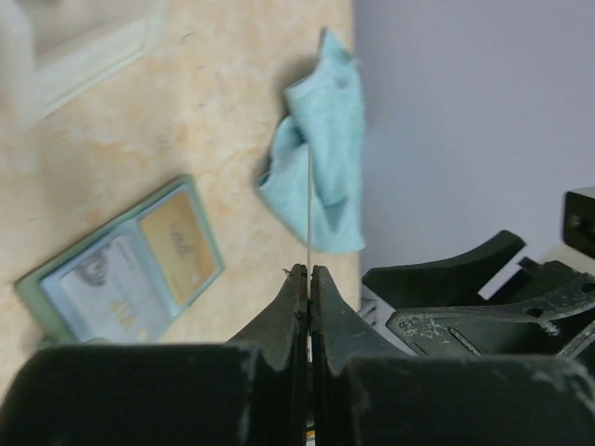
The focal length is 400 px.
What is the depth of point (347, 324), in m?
0.094
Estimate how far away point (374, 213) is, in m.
0.812
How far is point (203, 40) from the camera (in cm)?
37.5
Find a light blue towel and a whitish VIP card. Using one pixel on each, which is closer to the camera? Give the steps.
Light blue towel: pixel (322, 129), depth: about 51.2 cm
Whitish VIP card: pixel (116, 301), depth: about 28.3 cm
Comparison: 28.3 < 51.2
Closer to the camera: whitish VIP card
